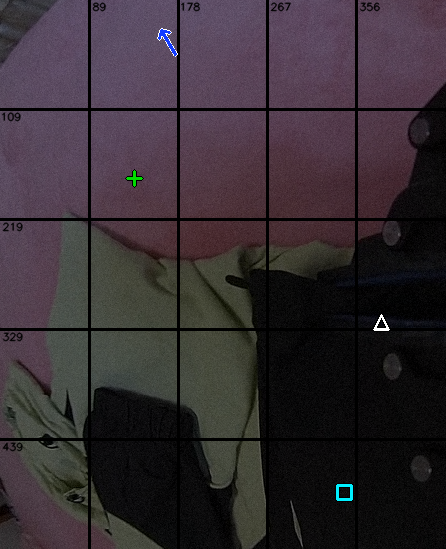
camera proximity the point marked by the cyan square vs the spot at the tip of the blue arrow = point marked by the cyan square
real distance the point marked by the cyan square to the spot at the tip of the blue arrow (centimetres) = 33
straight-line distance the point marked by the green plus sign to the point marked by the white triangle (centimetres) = 20
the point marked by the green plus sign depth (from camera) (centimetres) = 23
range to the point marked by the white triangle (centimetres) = 8
